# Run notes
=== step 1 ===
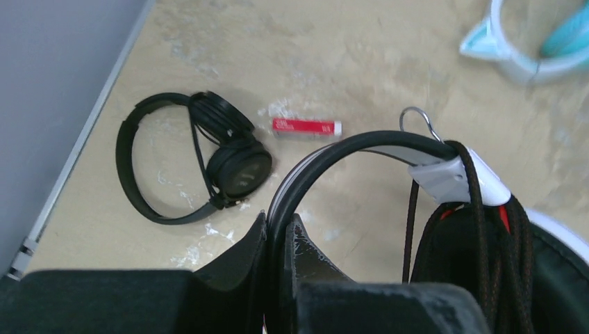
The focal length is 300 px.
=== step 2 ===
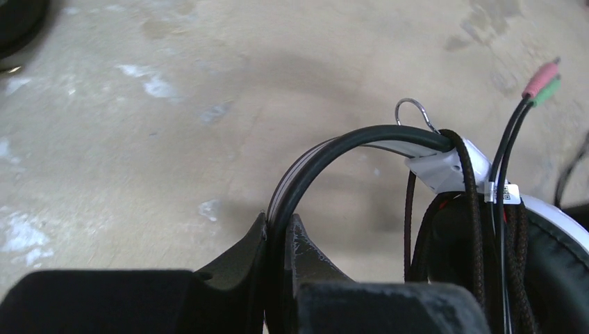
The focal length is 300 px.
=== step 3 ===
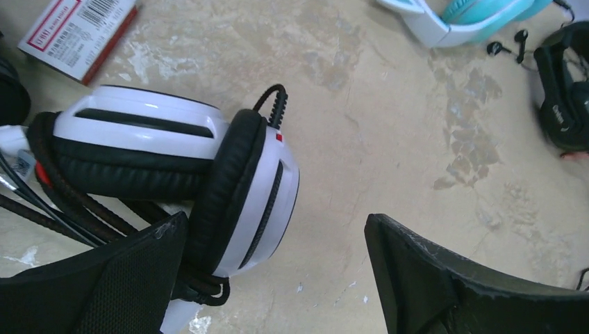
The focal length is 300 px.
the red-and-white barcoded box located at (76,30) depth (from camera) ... 196 mm
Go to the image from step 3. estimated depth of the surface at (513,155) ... 382 mm
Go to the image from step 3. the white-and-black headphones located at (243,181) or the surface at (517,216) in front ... the white-and-black headphones located at (243,181)
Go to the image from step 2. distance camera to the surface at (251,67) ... 217 mm
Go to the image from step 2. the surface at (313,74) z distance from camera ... 238 mm
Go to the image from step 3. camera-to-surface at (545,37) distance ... 421 mm
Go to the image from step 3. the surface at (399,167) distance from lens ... 311 mm
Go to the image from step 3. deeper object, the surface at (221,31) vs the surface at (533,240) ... the surface at (533,240)
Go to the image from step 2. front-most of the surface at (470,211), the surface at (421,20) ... the surface at (470,211)
